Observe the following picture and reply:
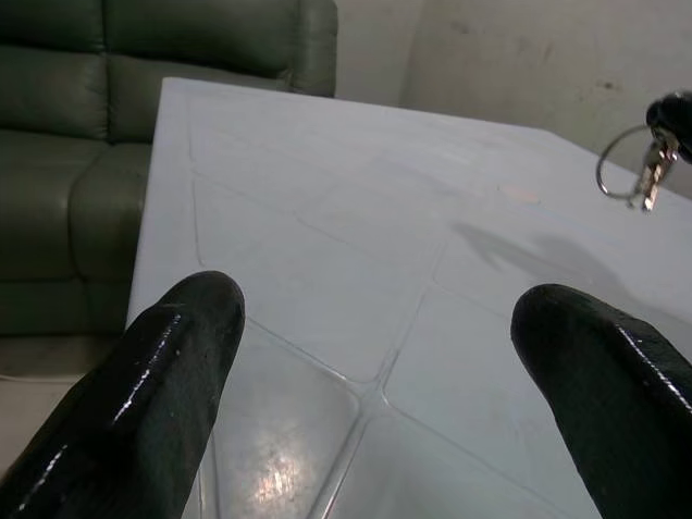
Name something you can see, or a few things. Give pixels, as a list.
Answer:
- keys (649, 174)

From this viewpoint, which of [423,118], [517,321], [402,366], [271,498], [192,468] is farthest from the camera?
[423,118]

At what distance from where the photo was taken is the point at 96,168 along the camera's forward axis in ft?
3.209

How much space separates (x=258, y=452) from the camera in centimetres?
15.6

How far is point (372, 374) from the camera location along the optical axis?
0.202 meters

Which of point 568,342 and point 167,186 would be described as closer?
point 568,342

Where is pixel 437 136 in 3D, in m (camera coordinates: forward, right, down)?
(0.697, 0.147, -0.195)

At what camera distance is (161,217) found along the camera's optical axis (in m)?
0.296

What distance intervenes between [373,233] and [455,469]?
0.655 feet

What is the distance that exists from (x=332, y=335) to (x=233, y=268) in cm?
7.7

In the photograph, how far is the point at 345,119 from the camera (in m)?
0.669

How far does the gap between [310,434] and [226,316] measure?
9.3cm

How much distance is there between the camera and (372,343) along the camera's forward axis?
0.728 feet

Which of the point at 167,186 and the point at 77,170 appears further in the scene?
the point at 77,170

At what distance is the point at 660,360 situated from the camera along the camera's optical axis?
6.6 centimetres

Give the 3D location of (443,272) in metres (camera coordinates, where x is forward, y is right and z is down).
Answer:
(0.303, 0.068, 0.009)

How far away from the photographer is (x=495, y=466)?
0.554 ft

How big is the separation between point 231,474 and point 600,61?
115.0 centimetres
